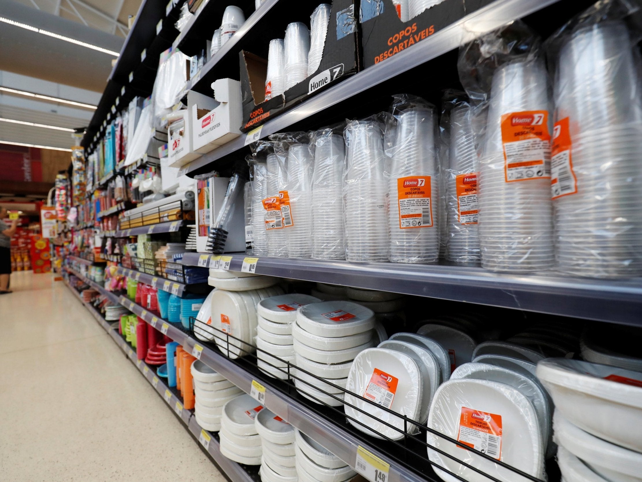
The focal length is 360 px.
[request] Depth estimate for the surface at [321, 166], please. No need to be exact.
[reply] About 0.76 m from the camera.
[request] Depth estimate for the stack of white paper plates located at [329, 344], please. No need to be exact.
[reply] About 0.73 m from the camera.
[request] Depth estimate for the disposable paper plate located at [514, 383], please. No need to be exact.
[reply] About 0.55 m from the camera.
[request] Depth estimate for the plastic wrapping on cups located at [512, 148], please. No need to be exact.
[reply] About 0.46 m from the camera.
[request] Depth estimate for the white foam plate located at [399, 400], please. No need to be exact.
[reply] About 0.64 m from the camera.
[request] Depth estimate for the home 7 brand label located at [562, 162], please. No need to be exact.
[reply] About 0.42 m from the camera.
